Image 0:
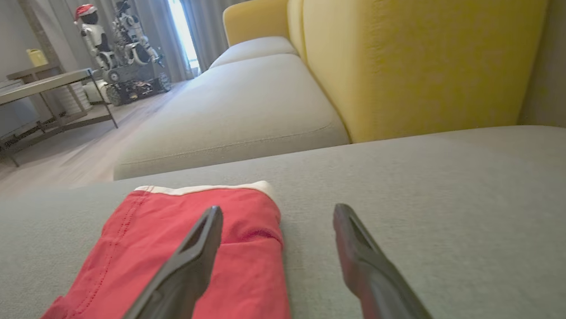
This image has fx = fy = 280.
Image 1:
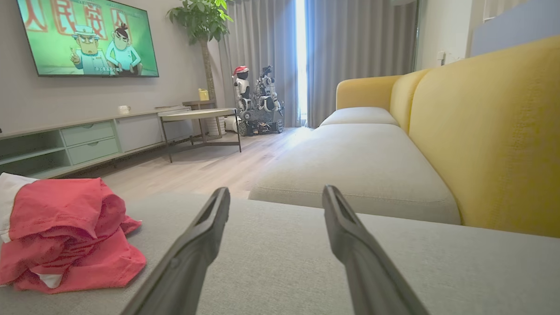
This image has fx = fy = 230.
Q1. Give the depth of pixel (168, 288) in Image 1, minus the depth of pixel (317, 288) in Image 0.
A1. -0.4 feet

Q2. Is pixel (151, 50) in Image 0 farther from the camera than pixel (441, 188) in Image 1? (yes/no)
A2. Yes

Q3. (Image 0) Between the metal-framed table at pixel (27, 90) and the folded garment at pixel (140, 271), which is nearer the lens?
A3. The folded garment

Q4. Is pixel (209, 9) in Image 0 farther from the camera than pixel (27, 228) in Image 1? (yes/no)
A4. Yes

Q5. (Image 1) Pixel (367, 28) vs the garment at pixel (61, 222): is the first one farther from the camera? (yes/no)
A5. Yes

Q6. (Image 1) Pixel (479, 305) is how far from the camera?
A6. Roughly 0.7 feet

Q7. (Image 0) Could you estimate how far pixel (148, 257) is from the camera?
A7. Roughly 0.6 feet

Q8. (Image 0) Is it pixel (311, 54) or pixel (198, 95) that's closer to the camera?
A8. Pixel (198, 95)

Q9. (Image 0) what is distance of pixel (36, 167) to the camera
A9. Roughly 5.7 feet

